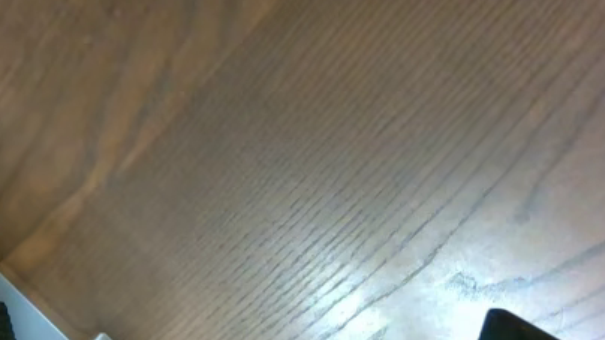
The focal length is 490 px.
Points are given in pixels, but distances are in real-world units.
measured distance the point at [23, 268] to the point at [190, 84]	17.3cm.
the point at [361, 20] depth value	25.2cm.
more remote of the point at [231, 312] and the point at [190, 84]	The point at [231, 312].
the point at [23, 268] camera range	30.4cm.
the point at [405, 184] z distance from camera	27.7cm.
